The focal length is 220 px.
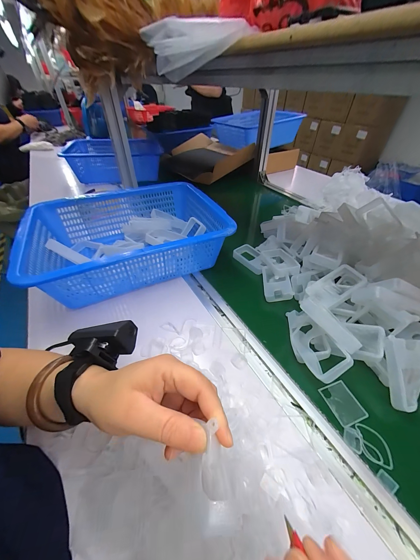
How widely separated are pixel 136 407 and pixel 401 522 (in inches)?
12.00

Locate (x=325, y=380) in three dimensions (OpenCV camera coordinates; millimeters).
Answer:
(158, 139, 297)

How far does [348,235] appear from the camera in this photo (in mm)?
468

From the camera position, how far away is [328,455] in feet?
0.864

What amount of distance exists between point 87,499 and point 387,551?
0.980ft

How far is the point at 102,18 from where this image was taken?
38.4 cm

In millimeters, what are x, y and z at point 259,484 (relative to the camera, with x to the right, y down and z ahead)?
(52, 213, 225)

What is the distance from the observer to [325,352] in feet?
1.087

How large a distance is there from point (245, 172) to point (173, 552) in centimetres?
108.8

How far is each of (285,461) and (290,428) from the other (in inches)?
1.44

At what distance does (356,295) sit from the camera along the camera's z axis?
36.7 centimetres

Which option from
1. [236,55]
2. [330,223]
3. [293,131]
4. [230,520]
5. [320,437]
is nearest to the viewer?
[230,520]

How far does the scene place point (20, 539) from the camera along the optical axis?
0.162 meters

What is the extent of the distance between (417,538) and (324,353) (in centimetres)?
18.7

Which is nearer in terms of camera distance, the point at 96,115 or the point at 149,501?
the point at 149,501

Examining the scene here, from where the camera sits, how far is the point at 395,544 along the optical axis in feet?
0.696

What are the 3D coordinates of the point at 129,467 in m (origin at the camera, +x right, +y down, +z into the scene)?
(-0.090, 0.208, 0.240)

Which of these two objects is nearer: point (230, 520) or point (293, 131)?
point (230, 520)

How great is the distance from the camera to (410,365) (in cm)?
30.4

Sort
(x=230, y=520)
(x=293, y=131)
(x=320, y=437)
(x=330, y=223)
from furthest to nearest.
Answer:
(x=293, y=131) → (x=330, y=223) → (x=320, y=437) → (x=230, y=520)

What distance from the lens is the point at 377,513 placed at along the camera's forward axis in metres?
0.229

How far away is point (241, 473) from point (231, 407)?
0.066m

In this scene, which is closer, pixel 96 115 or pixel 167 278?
pixel 167 278
